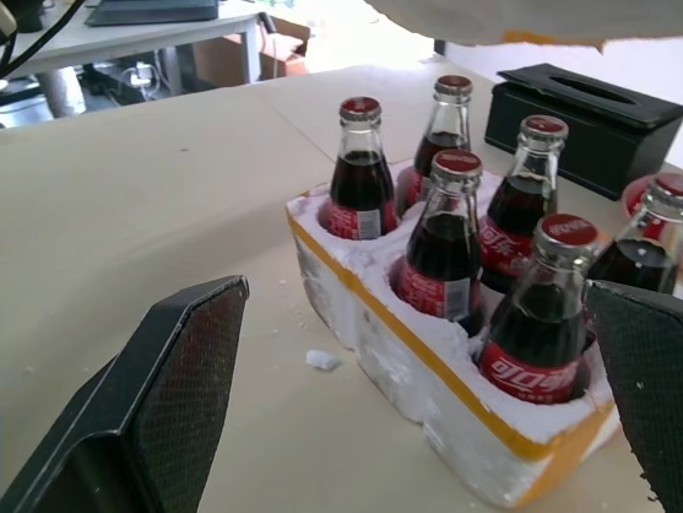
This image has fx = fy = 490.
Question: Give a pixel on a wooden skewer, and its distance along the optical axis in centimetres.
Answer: This photo doesn't show any wooden skewer.

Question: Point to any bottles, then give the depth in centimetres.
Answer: <537, 327>, 23.2 centimeters

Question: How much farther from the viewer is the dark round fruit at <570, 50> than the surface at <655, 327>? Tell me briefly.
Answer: I can't answer that: there isn't a dark round fruit in the photo.

